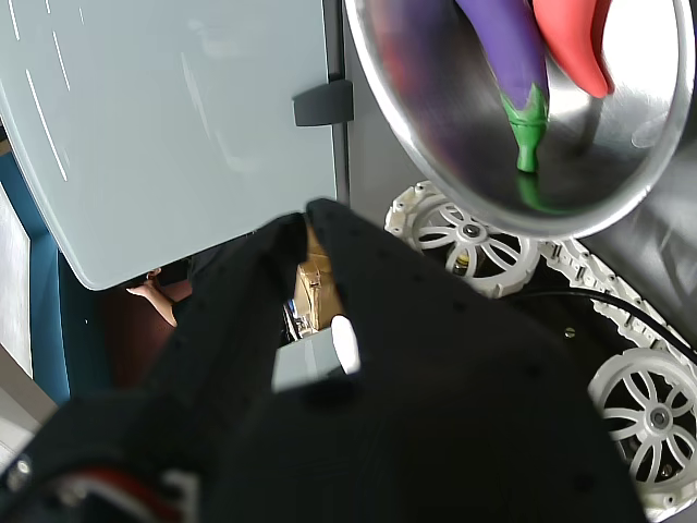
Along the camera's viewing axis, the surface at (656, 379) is 220mm out.
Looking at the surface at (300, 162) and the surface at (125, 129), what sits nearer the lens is the surface at (125, 129).
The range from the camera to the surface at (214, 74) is 444mm.
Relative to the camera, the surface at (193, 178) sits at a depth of 510mm.
